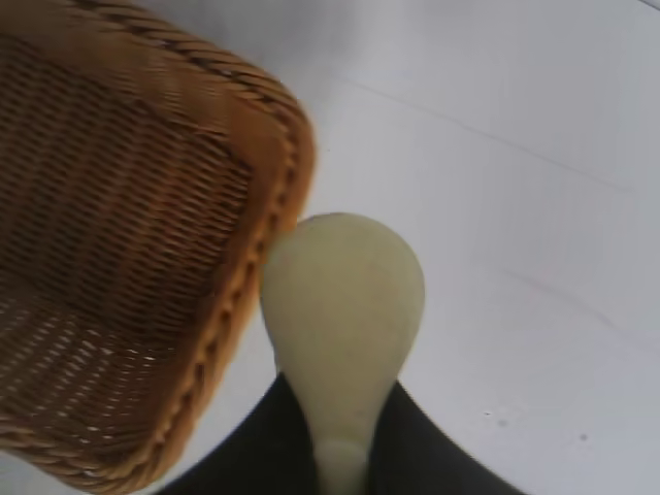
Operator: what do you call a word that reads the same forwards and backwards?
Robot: it's called a palindrome.
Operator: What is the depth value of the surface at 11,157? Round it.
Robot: 0.29 m
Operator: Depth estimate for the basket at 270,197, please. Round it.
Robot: 0.22 m
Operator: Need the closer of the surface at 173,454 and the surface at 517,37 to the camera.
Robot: the surface at 173,454
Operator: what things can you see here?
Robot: a brown wicker basket, a pale rounded gripper part with dark parts beside it, and a whitish surface.
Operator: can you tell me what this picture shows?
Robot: it's a slightly blurry close view of a pale, rounded gripper tip over a whitish surface, next to a brown woven container.
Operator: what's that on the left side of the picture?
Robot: it's a brown woven basket.
